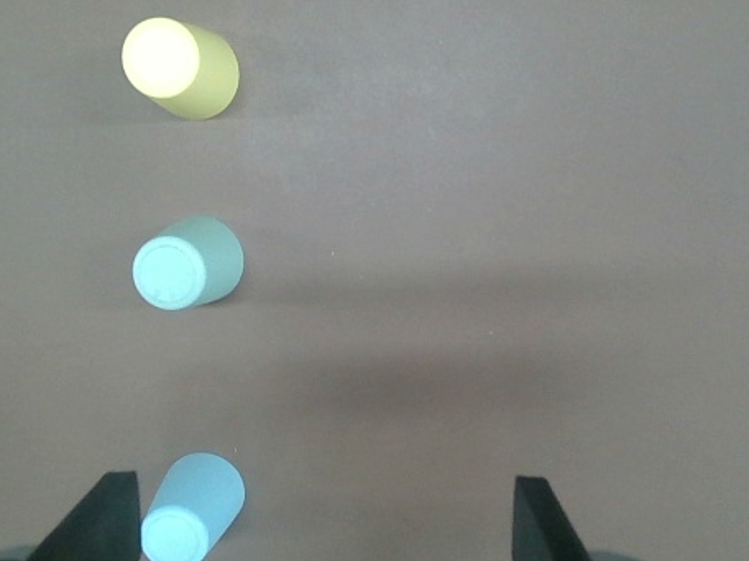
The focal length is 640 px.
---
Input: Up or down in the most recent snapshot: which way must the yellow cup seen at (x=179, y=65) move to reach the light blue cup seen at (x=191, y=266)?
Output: Down
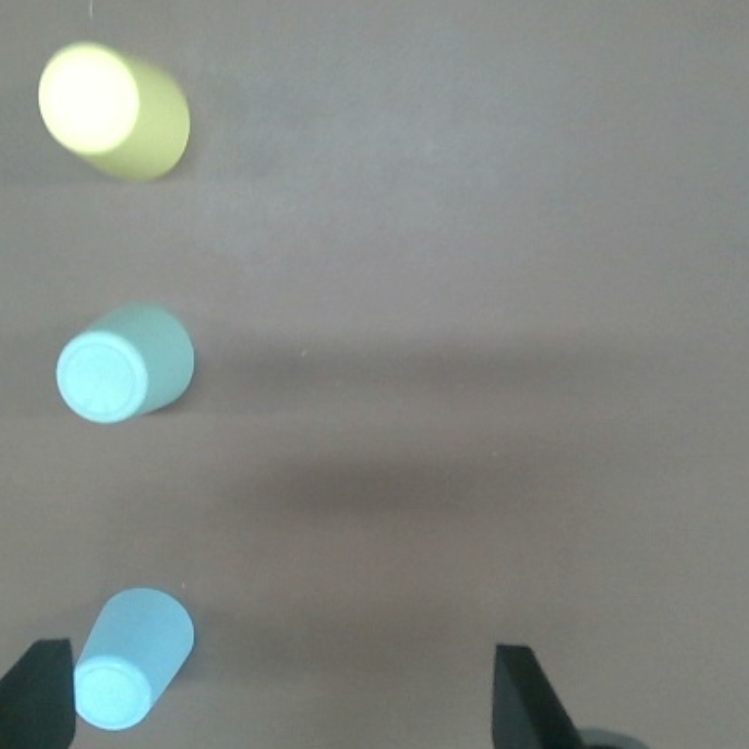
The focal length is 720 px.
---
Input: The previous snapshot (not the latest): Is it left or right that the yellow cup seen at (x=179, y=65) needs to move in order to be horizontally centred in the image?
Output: Right
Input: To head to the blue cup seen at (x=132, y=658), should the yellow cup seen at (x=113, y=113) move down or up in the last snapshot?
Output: Down
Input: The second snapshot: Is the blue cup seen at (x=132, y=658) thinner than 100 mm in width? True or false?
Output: True
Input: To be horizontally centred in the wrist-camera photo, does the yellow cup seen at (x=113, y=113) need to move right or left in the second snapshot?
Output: Right
